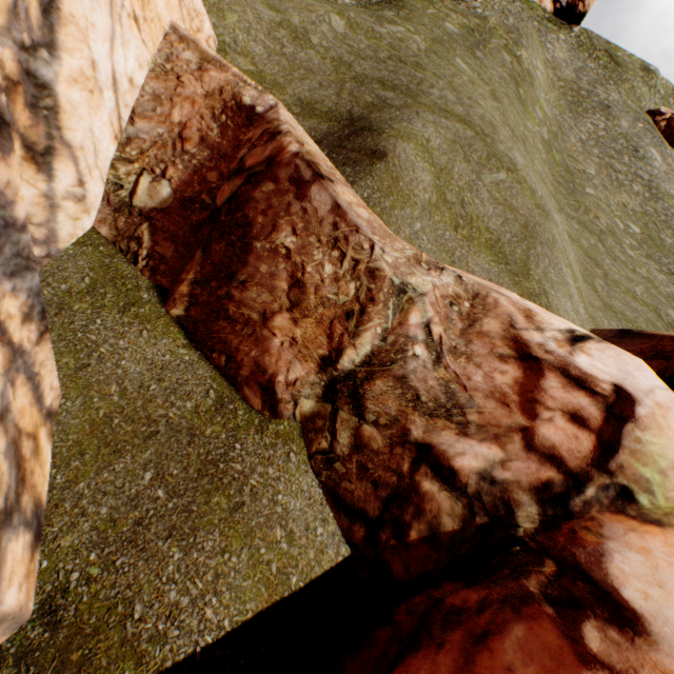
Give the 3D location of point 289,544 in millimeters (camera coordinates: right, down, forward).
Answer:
(-545, 2365, 3832)

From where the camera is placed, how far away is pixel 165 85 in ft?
24.5

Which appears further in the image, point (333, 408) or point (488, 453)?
point (333, 408)

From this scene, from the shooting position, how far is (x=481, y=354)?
5102 mm

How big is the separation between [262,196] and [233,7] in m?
10.7

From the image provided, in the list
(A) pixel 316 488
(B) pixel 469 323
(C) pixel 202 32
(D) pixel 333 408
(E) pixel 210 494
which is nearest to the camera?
(E) pixel 210 494

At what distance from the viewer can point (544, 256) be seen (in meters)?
9.43

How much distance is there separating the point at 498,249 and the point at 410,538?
751cm

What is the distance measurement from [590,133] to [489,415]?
123 feet

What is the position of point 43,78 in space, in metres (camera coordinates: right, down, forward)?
(-4.46, -3.93, 5.12)

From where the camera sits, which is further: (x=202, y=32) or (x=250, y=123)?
(x=202, y=32)

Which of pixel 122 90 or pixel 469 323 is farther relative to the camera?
pixel 122 90

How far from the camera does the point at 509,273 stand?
8500 millimetres

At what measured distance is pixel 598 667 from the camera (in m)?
2.27

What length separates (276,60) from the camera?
11.4 metres

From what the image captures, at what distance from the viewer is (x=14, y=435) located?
138 inches

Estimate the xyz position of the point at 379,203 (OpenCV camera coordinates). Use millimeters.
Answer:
(948, -2962, 7492)

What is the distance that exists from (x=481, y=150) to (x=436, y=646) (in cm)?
1186

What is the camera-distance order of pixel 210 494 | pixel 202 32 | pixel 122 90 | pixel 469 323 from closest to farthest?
pixel 210 494
pixel 469 323
pixel 122 90
pixel 202 32

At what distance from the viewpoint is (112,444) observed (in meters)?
4.30

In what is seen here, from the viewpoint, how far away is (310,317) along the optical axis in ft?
16.6

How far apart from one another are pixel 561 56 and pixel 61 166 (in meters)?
60.5

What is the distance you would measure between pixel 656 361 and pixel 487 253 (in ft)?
15.8
